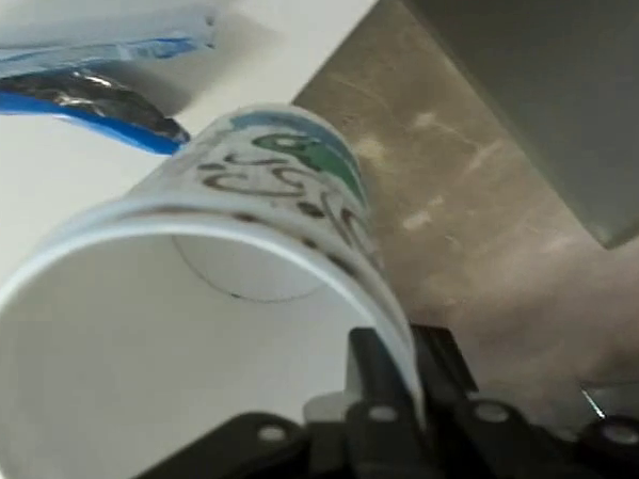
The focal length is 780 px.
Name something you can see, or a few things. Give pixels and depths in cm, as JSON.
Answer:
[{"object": "crumpled blue-and-silver wrapper", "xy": [81, 88], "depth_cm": 38.1}, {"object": "coffee cup", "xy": [188, 337], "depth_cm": 22.1}]

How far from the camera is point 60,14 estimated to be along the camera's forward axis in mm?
375

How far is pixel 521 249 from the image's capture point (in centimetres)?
225.7

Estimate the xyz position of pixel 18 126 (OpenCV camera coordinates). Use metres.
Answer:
(-0.165, -0.062, 0.420)

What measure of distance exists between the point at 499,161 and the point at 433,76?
0.38 meters

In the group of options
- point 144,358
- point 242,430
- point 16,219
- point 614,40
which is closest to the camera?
point 242,430

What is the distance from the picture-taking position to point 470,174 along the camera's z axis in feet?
6.27

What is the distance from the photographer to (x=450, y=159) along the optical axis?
6.013ft

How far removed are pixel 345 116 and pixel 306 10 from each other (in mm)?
1197

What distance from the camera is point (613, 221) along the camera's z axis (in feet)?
1.93

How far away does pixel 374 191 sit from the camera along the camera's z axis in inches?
72.14

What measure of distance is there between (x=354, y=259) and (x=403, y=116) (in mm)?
1557

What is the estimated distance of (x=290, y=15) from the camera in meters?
0.42

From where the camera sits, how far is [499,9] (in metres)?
0.61

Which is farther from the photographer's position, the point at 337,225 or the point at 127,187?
the point at 127,187

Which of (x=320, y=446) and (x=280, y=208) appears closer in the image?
(x=320, y=446)

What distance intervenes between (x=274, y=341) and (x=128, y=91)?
228mm

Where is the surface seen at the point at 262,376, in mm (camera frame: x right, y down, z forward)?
(-17, 39, 223)
